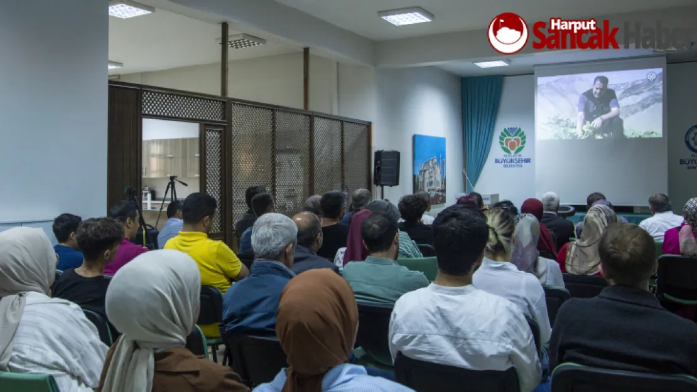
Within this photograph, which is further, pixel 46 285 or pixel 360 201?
pixel 360 201

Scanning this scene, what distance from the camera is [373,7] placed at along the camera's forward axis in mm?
7188

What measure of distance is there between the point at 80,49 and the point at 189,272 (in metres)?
4.12

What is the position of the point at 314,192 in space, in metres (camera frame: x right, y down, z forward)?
(-0.48, -0.04, 7.88)

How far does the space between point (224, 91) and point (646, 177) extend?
23.7ft

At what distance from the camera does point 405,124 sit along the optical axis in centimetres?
965

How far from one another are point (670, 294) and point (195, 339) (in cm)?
342

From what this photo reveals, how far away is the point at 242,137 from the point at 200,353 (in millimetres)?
4968

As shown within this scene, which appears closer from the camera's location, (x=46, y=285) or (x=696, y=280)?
(x=46, y=285)

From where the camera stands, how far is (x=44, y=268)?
1979 millimetres

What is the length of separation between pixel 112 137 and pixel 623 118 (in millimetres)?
8212

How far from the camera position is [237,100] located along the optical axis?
6613 millimetres

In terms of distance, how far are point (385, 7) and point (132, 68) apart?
18.1 feet

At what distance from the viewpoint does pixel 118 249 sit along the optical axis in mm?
3295

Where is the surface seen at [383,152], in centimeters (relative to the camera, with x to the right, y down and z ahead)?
(57, -70, 890)

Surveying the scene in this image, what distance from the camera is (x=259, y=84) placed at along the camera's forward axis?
9523mm

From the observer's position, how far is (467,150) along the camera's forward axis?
11797 millimetres

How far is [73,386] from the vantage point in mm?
1678

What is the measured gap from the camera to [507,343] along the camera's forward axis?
1.69 meters

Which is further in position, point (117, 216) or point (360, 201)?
point (360, 201)

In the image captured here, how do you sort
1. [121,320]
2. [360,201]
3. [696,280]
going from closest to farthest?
[121,320] < [696,280] < [360,201]

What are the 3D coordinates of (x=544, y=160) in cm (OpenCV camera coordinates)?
(362, -65, 1016)

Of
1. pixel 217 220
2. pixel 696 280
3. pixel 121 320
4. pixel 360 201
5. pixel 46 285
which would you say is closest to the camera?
pixel 121 320
